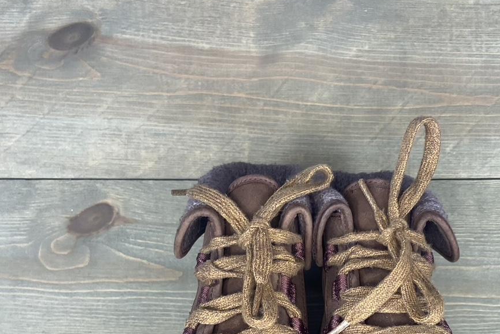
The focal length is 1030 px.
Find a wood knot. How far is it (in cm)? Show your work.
Location: (92, 219)
Edges: (67, 230), (116, 209)
Apparent size = √((116 - 67)² + (230 - 209)²) = 53 px
Actual size ≈ 3.5 cm
Depth = focal length × actual size / apparent size = 1030 × 3.5 / 53 = 68.0 cm
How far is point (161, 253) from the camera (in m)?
0.69
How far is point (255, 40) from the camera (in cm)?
64.6
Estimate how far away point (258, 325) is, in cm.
53.5
